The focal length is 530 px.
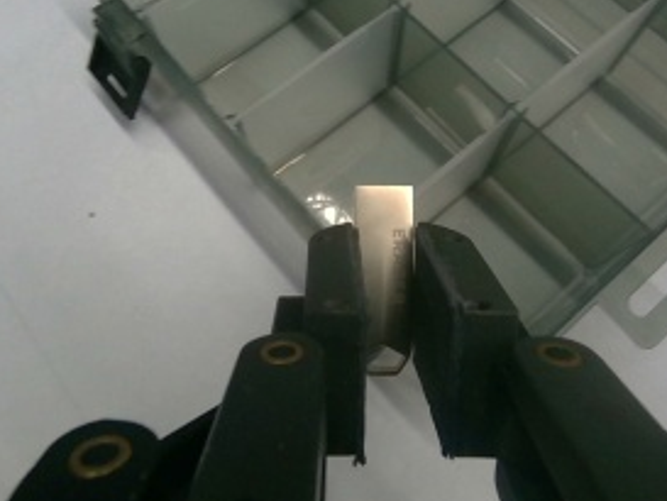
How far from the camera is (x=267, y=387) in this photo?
6.4 centimetres

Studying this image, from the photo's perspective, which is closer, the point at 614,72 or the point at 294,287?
the point at 294,287

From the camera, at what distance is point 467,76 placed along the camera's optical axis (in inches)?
6.05

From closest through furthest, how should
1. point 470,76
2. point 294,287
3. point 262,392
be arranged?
point 262,392 < point 470,76 < point 294,287

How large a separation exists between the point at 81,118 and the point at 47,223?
0.04 meters

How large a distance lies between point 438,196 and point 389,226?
0.198ft

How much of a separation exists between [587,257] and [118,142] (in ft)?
0.55

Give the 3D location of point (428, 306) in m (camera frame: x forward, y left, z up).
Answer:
(0.089, -0.016, -0.009)

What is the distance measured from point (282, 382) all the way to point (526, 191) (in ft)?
0.44

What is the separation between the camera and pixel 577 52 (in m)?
0.20

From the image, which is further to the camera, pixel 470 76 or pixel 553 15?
pixel 553 15

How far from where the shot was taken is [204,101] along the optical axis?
5.94 inches

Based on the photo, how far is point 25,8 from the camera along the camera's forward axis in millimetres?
213

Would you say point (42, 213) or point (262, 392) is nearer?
point (262, 392)

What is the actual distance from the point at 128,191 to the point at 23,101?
0.06 metres

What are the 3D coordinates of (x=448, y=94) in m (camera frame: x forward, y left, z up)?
(0.169, -0.037, 0.050)

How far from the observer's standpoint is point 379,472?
0.515ft

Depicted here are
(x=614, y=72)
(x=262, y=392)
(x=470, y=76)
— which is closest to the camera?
(x=262, y=392)

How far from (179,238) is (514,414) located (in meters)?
0.14

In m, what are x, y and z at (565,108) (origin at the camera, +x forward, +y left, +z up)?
(0.191, -0.084, 0.051)

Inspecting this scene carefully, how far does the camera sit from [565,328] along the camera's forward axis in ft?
0.43

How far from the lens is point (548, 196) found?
162 mm

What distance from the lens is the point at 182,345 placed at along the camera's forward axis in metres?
0.17
